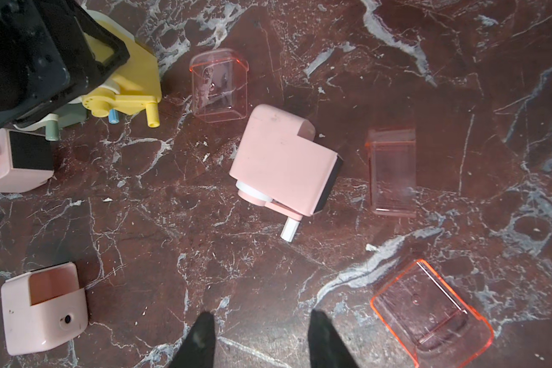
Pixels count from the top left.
Is it a move to the right to line the TCP up with the yellow sharpener at (130, 93)? Answer yes or no.
Answer:
no
Sideways distance, fingertips to the pink pencil sharpener at (44, 302)? A rough figure will do. Answer in a sentence.
Answer:
Lining my fingers up with the pink pencil sharpener at (44, 302) takes a sideways move of 23 cm to the left.
Check the wrist cam and decide if the hand goes up or down to aim at the yellow sharpener at (130, 93). Answer in a sentence.
Answer:
As shown by the wrist cam, the gripper reaches the yellow sharpener at (130, 93) in aim by moving up.
